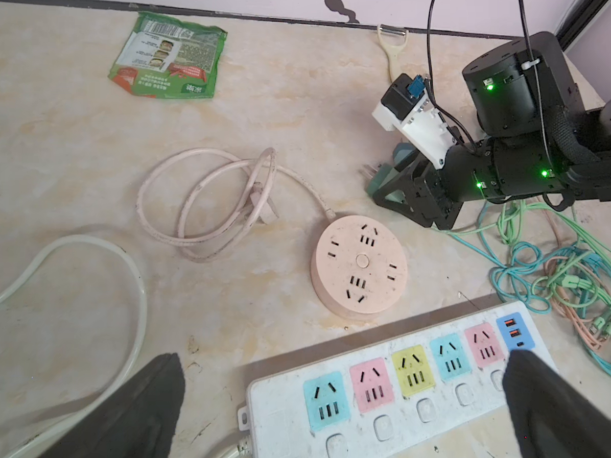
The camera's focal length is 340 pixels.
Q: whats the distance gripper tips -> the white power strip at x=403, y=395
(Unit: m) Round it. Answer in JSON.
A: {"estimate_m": 0.25}
